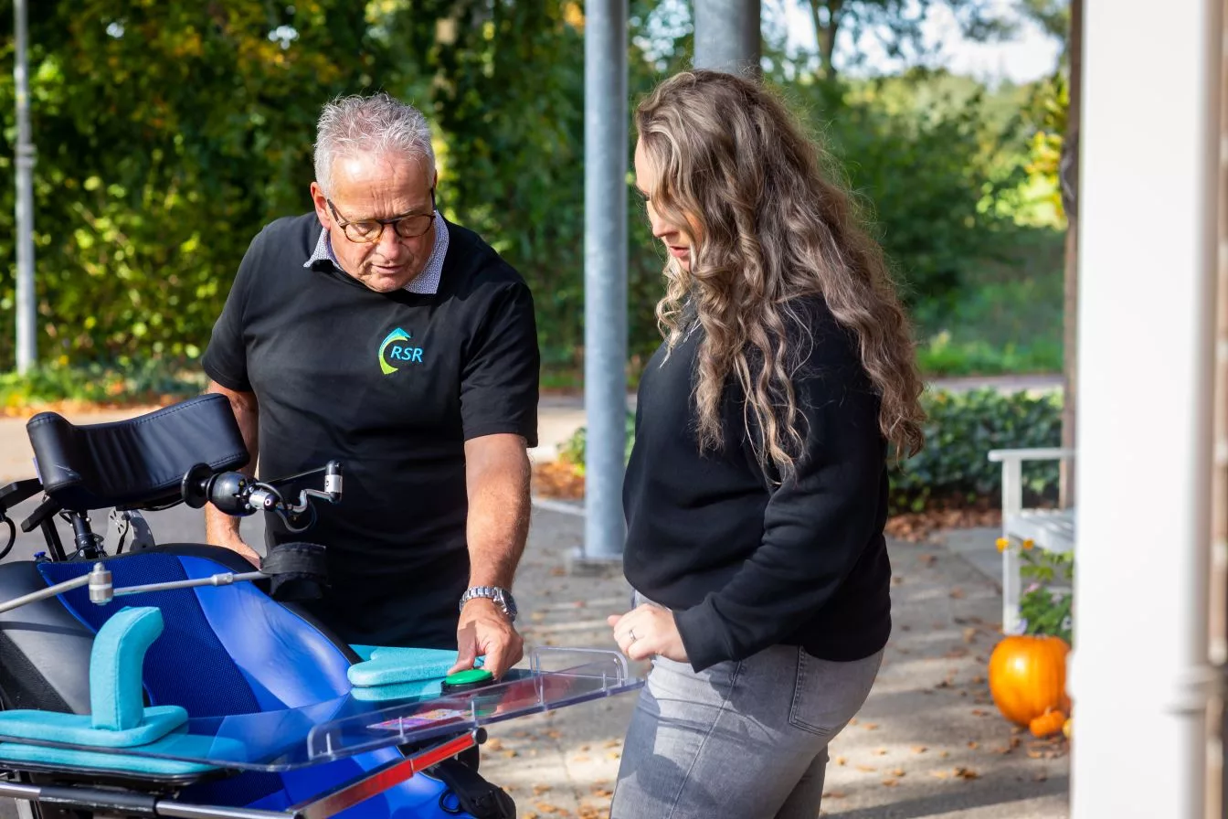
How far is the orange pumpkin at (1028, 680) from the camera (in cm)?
500.8
